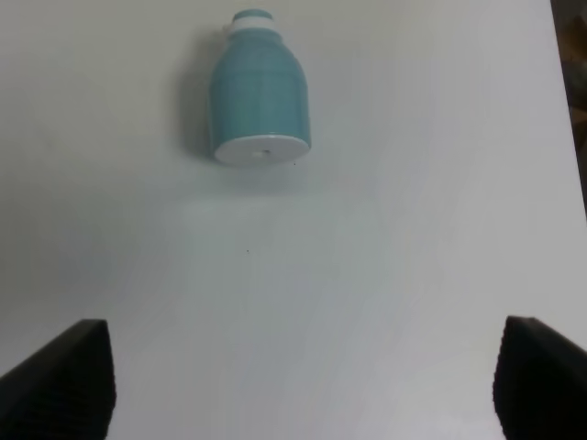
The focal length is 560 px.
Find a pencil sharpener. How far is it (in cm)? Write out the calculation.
Pixel: (259, 90)
Edge pixels: (208, 90), (306, 83)
Apparent span = √((306 − 208)² + (90 − 83)²) = 98 px
Physical span ≈ 5.9 cm
Distance from the camera = focal length × physical span ÷ apparent span = 560 × 5.9 ÷ 98 = 33.7 cm
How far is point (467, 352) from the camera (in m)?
0.395
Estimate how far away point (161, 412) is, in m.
0.364
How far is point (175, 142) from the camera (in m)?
0.397
